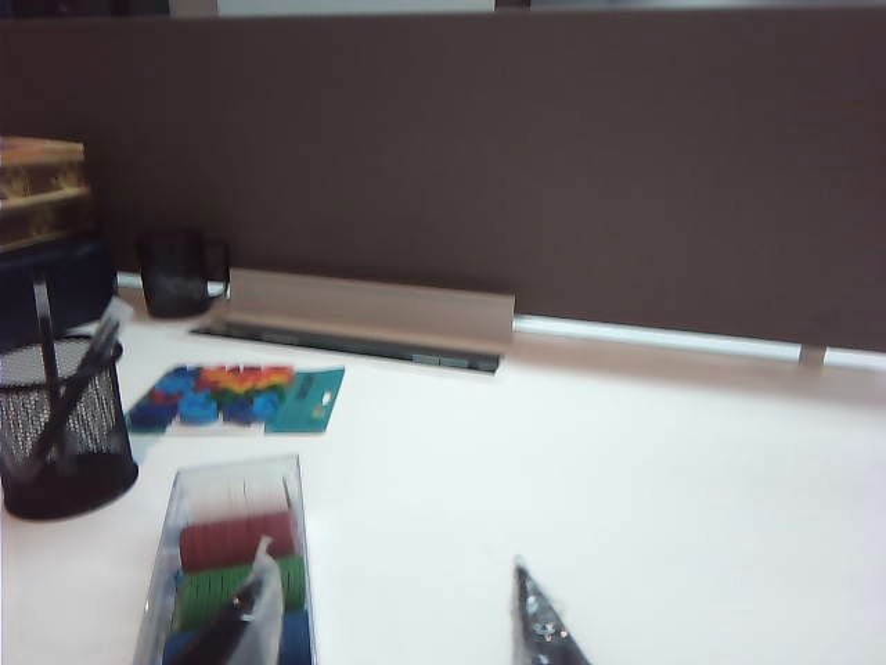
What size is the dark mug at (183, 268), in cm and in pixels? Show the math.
Real size ≈ 10.7 cm
Edges: (183, 230), (183, 316)
Size in the image = 316 - 230 = 86 px
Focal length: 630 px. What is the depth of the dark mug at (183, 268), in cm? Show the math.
Depth = focal length × real size / size in the image = 630 × 10.7 / 86 = 78.4 cm
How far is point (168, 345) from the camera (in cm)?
70.3
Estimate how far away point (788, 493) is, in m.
0.453
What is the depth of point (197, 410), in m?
0.536
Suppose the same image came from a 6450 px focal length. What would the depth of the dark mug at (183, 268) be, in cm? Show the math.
Depth = focal length × real size / size in the image = 6450 × 10.7 / 86 = 802.5 cm
